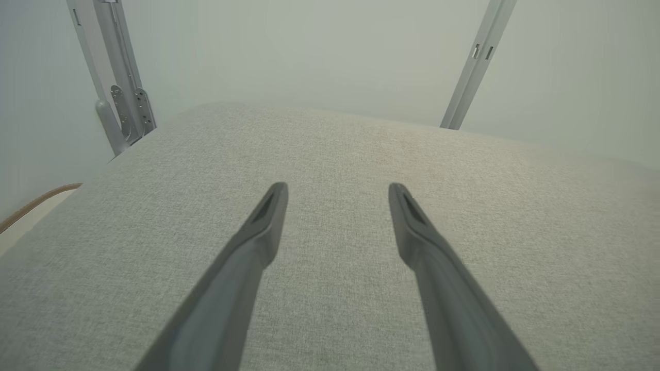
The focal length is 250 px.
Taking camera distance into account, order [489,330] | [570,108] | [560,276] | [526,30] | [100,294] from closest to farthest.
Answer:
[489,330] → [100,294] → [560,276] → [526,30] → [570,108]

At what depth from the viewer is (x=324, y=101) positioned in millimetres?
766

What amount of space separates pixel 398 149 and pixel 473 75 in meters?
0.52

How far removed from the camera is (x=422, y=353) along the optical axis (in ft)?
0.57

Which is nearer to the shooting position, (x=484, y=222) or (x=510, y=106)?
(x=484, y=222)

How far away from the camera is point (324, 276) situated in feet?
0.67

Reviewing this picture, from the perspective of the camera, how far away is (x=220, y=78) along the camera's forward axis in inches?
28.85

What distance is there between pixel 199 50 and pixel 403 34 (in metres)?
0.56

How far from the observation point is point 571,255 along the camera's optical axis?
246 mm

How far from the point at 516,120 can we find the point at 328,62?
0.62 metres

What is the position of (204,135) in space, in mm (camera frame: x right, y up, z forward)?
(-179, 59, 357)

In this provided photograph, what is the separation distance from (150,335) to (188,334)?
0.508 ft

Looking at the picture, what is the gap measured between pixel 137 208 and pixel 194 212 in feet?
0.19

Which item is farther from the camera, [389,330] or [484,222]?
[484,222]

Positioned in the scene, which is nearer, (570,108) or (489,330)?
(489,330)

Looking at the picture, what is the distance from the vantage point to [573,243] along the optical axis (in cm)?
25.9

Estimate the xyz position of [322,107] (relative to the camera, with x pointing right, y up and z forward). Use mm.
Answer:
(-24, 215, 777)

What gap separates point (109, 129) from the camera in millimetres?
685

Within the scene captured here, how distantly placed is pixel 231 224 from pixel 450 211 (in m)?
0.23

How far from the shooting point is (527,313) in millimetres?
199

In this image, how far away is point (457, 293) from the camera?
0.202ft

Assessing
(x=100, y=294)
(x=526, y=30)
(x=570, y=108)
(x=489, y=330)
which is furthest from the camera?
(x=570, y=108)

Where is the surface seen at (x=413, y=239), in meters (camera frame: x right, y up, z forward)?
(0.026, -0.020, 0.079)
